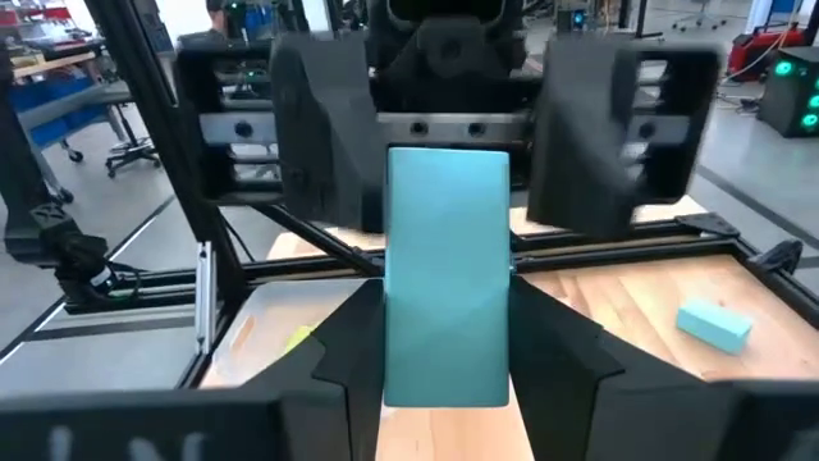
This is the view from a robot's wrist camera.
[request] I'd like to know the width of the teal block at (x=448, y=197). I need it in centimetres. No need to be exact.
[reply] 3 cm
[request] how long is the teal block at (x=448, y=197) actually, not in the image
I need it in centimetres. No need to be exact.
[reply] 6 cm
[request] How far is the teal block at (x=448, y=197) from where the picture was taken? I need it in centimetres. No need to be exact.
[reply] 9 cm
